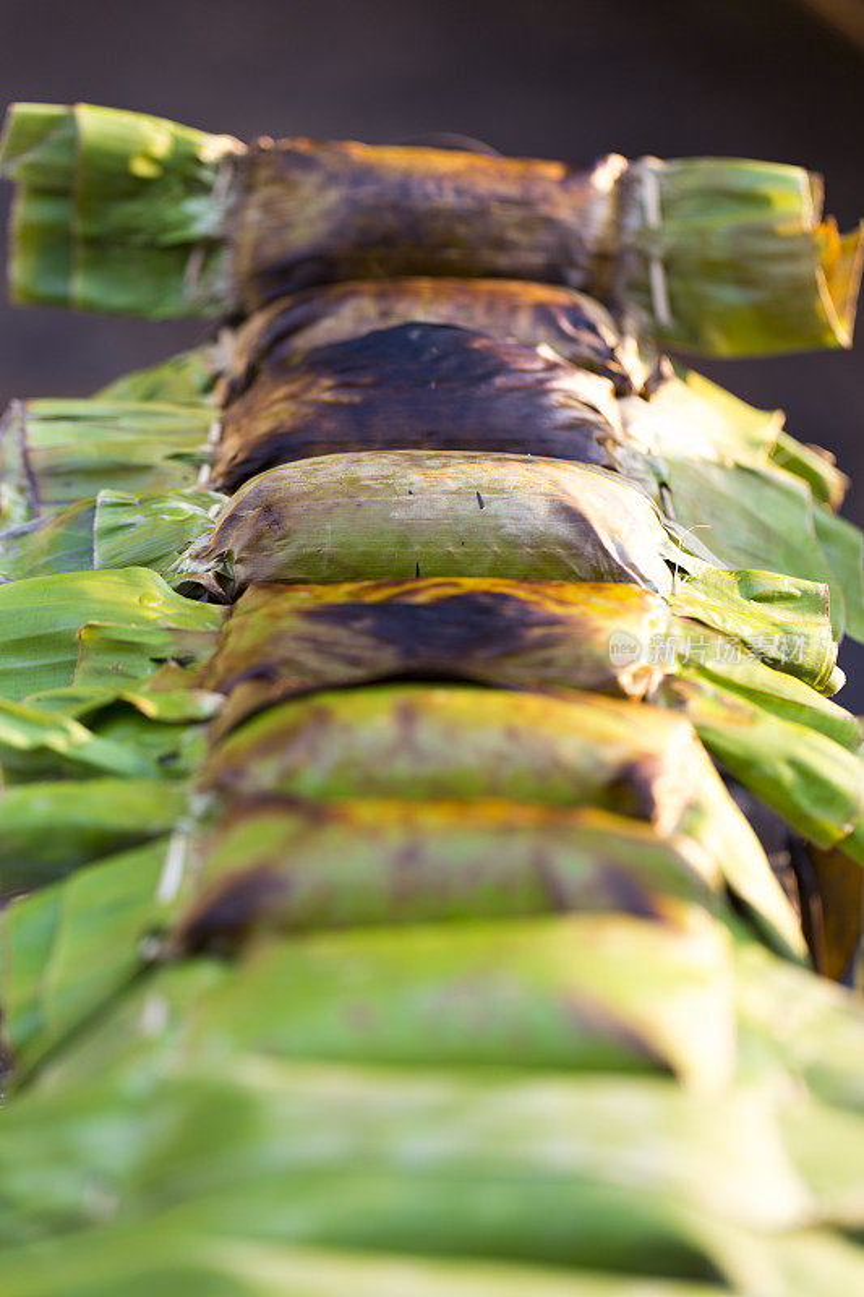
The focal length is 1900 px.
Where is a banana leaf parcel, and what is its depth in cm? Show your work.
Location: (433, 524)
Opposite edges: (190, 548), (662, 524)
Apparent span = sqrt((662 - 190)^2 + (548 - 524)^2) = 473 px
True span: about 12.0 cm
Distance from the camera = focal length * true span / apparent span = 1900 * 12.0 / 473 = 48.2 cm
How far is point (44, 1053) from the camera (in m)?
0.365
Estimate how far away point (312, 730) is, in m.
0.388
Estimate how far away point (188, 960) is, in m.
0.358
